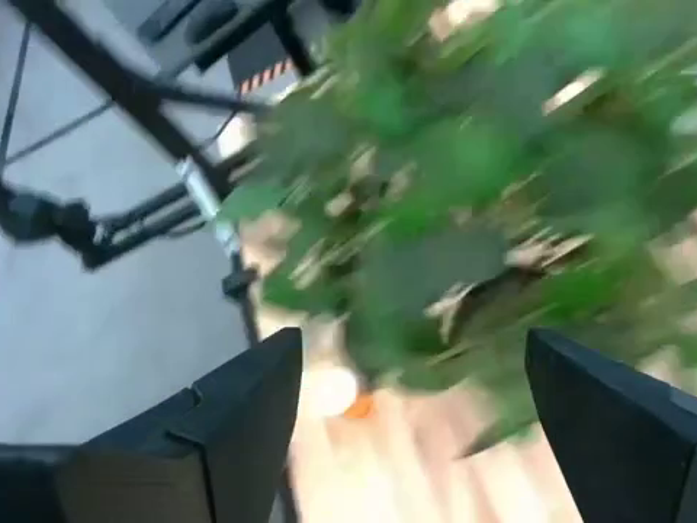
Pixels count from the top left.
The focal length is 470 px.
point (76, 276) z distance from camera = 224.0 cm
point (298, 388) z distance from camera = 10.3 cm
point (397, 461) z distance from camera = 51.1 cm
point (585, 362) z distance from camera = 8.3 cm
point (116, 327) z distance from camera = 198.2 cm
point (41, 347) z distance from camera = 211.0 cm
